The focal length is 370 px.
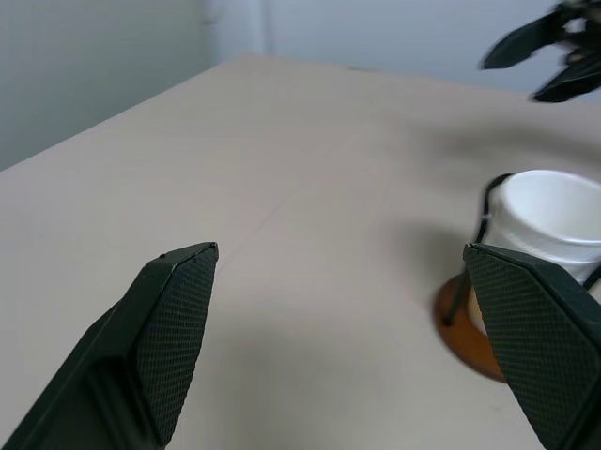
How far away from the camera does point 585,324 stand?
2.39 inches

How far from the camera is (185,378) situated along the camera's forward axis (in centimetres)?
7.9

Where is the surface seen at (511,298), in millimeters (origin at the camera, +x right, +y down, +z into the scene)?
(46, 16, 80)

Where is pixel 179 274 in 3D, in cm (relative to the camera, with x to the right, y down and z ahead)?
(-2.5, 1.0, 7.6)

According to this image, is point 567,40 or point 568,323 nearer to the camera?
point 568,323

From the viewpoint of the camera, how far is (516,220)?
0.22 metres

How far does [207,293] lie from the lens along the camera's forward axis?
0.10 meters

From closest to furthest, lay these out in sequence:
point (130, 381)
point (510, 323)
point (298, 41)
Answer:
point (130, 381) < point (510, 323) < point (298, 41)

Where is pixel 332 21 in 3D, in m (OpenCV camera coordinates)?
(0.076, -0.490, 0.866)

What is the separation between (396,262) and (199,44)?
2.802 feet

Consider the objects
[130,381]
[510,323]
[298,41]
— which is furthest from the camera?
[298,41]

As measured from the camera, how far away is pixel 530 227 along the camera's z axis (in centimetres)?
21.5

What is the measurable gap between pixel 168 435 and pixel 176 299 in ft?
0.09

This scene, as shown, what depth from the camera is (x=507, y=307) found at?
8.2cm

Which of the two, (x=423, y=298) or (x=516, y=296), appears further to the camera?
(x=423, y=298)

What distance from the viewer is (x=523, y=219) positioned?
218mm

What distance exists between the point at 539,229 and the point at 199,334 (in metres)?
0.20

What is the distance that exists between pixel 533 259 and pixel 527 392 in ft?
0.09

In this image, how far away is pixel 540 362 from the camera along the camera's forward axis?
2.77 inches

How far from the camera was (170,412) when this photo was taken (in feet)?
0.23

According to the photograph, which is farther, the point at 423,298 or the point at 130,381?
the point at 423,298

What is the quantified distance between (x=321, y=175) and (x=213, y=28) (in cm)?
75.6
